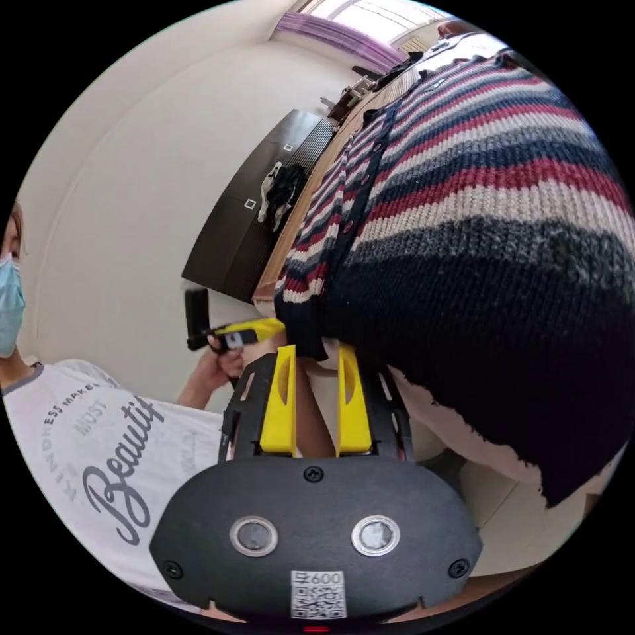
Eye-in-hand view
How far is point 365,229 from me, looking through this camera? 6.7 inches
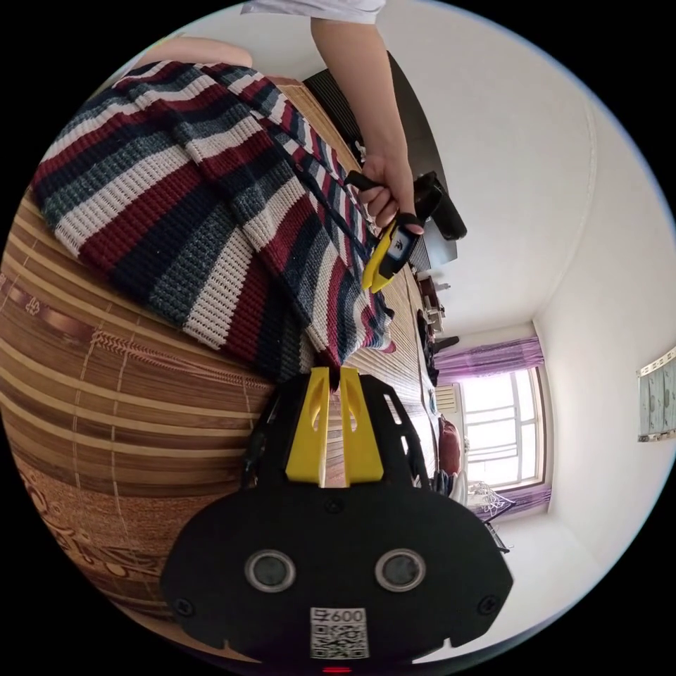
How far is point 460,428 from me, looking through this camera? 116.1 inches
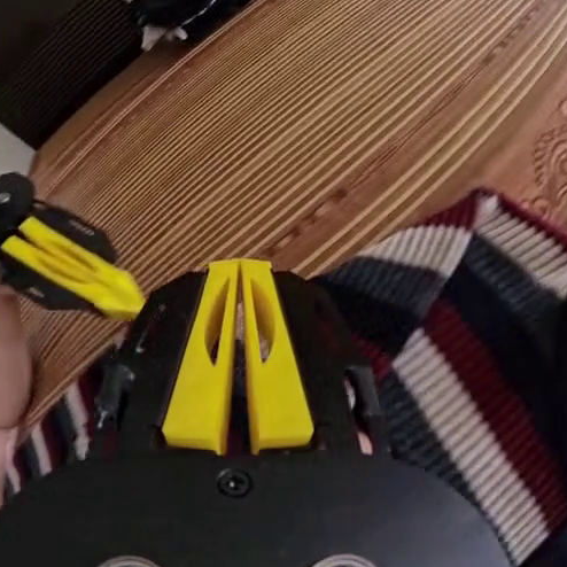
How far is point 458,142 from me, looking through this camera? 8.0 inches
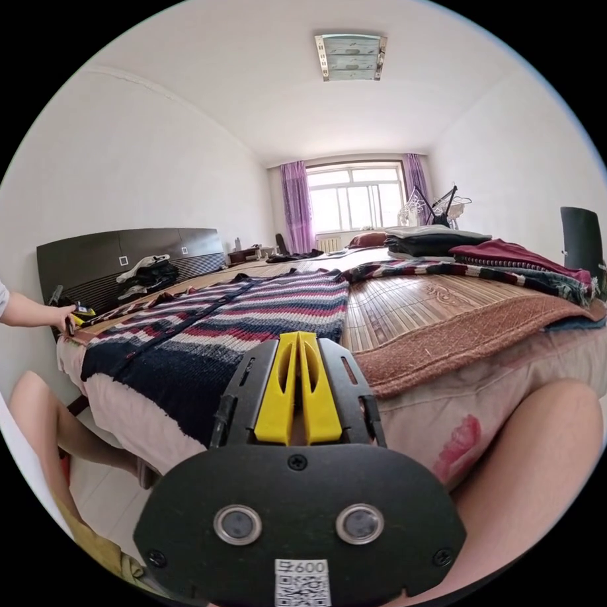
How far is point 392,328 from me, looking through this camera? 7.2 inches
